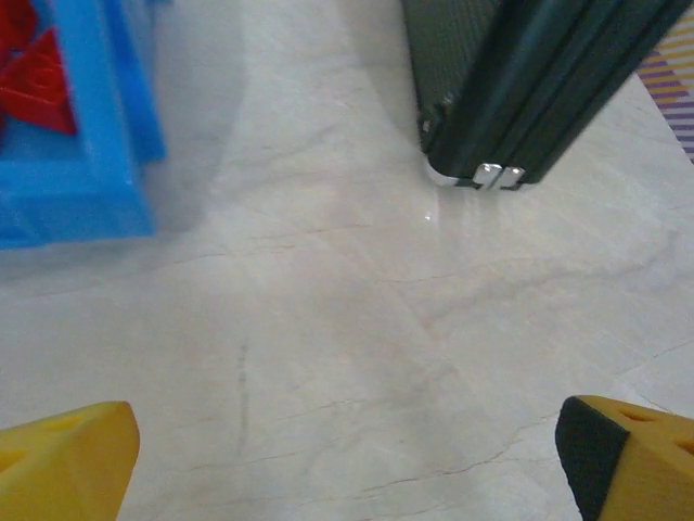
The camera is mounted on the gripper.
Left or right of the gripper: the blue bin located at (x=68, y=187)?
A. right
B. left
B
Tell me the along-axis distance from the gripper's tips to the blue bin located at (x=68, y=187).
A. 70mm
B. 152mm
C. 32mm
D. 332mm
A
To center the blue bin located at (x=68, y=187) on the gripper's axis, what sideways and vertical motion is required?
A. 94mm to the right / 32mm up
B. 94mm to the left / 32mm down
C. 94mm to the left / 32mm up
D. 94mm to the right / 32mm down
C
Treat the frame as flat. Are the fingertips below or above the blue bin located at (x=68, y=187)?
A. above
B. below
B
